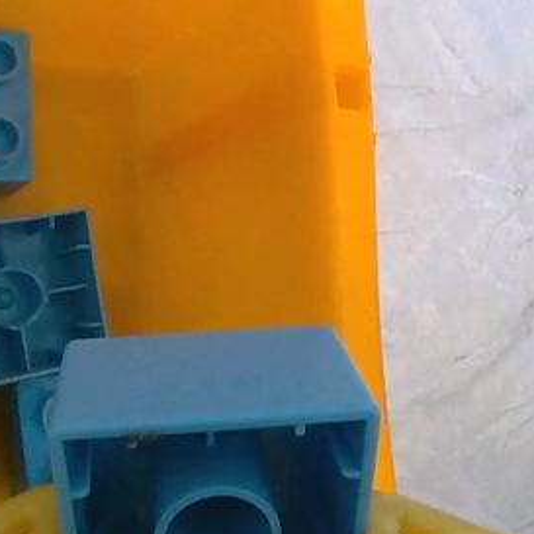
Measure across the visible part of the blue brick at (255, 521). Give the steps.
Physical span ≈ 2.9 cm
Endpoints: (63, 521), (368, 521)
Apparent span = 368 − 63 = 305 px
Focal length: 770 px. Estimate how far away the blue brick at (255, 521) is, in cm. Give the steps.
Depth = focal length × physical span ÷ apparent span = 770 × 2.9 ÷ 305 = 7.3 cm
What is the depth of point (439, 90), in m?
0.235
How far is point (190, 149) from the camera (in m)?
0.164
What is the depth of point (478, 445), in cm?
23.0
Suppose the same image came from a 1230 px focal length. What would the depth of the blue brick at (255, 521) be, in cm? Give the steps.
Depth = focal length × physical span ÷ apparent span = 1230 × 2.9 ÷ 305 = 11.7 cm
